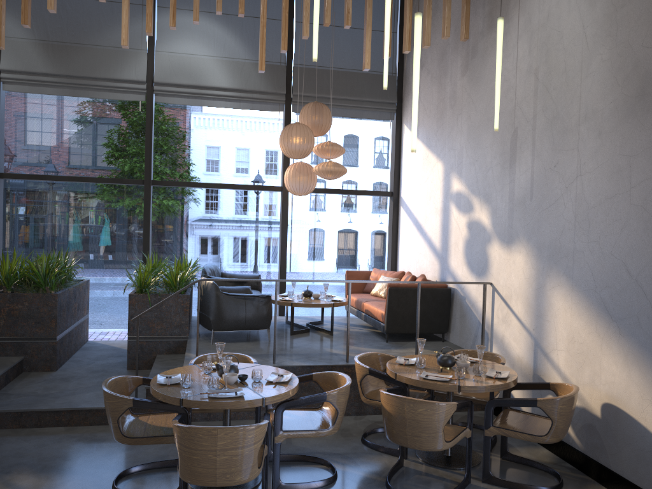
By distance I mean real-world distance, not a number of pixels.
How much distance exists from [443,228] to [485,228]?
1145 millimetres

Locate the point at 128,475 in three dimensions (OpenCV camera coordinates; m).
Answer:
(-1.50, 1.75, 4.28)

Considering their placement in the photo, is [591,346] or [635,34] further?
[591,346]

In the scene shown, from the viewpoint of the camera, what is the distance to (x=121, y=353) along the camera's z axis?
7.51 m

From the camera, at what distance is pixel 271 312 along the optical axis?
22.3 feet

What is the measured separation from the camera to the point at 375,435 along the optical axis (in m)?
5.30

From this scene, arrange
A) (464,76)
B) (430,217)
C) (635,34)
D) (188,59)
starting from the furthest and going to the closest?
(188,59)
(430,217)
(464,76)
(635,34)

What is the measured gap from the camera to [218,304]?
654 centimetres

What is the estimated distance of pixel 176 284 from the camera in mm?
6889

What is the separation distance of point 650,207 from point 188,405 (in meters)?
3.48

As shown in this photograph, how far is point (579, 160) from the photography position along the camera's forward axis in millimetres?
4775

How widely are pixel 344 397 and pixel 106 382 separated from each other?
68.5 inches

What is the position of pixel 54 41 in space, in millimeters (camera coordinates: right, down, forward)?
(-3889, -2904, 8085)

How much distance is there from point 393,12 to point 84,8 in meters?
4.71

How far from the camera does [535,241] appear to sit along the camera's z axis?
17.7 ft

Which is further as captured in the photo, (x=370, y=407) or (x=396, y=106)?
(x=396, y=106)

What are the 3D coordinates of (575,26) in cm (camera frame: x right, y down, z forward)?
(215, -188, 487)

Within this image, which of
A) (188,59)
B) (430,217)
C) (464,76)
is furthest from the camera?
(188,59)

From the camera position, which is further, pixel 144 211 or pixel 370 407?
pixel 144 211

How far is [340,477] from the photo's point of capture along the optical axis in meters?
4.37

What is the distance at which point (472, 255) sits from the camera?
6627mm

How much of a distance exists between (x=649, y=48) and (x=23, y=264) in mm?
6753

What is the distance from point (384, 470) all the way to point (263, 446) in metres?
1.21
